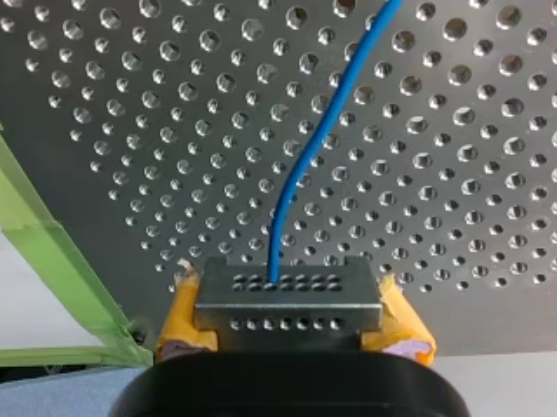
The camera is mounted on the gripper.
How far apart, point to point, are pixel (202, 138) and pixel (261, 33)?
A) 22 centimeters B) 40 centimeters C) 6 centimeters D) 12 centimeters
C)
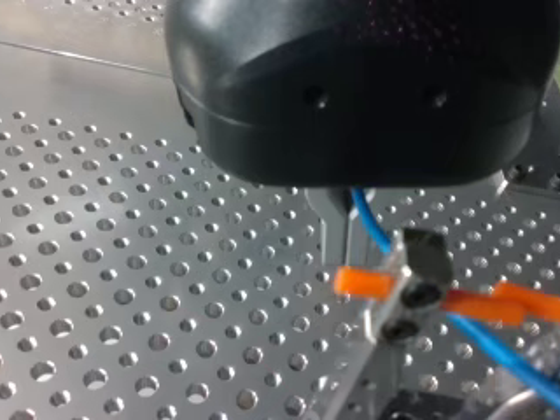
How far apart, point to point, are pixel (217, 214) and pixel (384, 277)?
A) 23 centimeters B) 12 centimeters
A)
